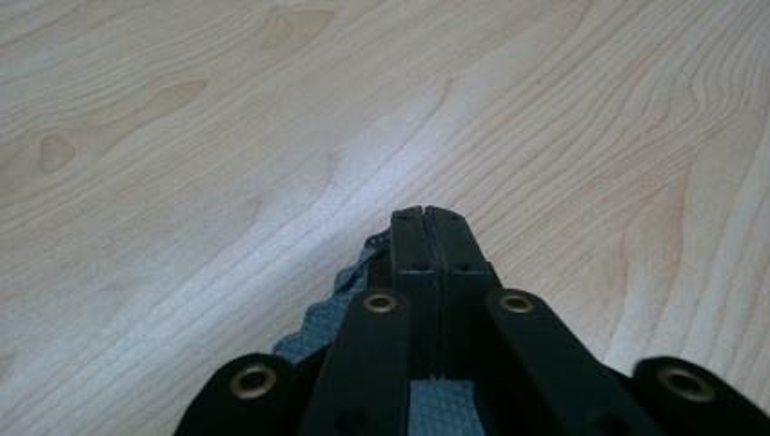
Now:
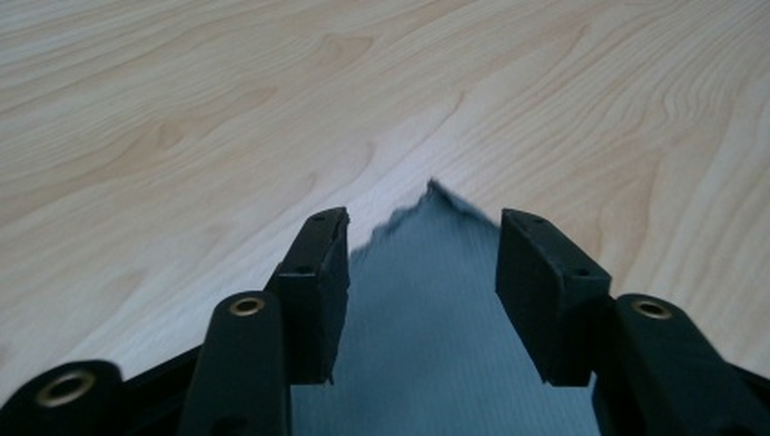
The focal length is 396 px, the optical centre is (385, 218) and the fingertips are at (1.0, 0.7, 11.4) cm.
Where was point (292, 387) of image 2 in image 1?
out of view
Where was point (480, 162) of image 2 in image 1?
[474, 174]
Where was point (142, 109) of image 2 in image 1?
[16, 116]
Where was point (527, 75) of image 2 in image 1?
[528, 56]
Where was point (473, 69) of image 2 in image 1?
[461, 51]
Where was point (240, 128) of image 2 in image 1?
[157, 138]
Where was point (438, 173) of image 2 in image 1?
[422, 191]
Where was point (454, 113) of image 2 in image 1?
[440, 109]
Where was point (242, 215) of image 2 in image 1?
[159, 262]
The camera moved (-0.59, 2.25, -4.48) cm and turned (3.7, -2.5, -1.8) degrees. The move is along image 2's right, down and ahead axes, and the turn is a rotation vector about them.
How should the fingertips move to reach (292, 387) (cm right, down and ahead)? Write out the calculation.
In image 1: out of view, so can't triangulate
Estimated depth: about 14.6 cm
Right of the camera = (x - centre x) * depth / focal length = (292 - 385) * 14.6 / 396 = -3.4 cm
Down from the camera = (y - centre y) * depth / focal length = (387 - 218) * 14.6 / 396 = 6.2 cm
Offset = (right, down, depth) - fingertips = (-3.4, 6.2, 14.6) - (1.0, 0.7, 11.4) = (-4.4, 5.5, 3.2) cm
Between the fingers? no
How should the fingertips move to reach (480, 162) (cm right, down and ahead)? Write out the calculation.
In image 1: (474, 174)
Lens distortion: small
Corrected for the turn = (474, 174) rotated by (-3.7, 2.5, 1.8) degrees = (493, 203)
Disparity in y = 203 - 162 = 41 px
Pixels from centre = 203 - 218 = -15 px
Depth = (focal length * move down - pixels from centre * move ahead) / disparity = (396 * 2.25 - (-15) * (-4.48)) / 41 = (891 - 67.2) / 41 = 823.8 / 41 = 20.1 cm
Right of the camera = (x - centre x) * depth / focal length = (480 - 385) * 20.1 / 396 = 4.8 cm
Down from the camera = (y - centre y) * depth / focal length = (162 - 218) * 20.1 / 396 = -2.8 cm
Offset = (right, down, depth) - fingertips = (4.8, -2.8, 20.1) - (1.0, 0.7, 11.4) = (3.8, -3.5, 8.7) cm
Between the fingers? no
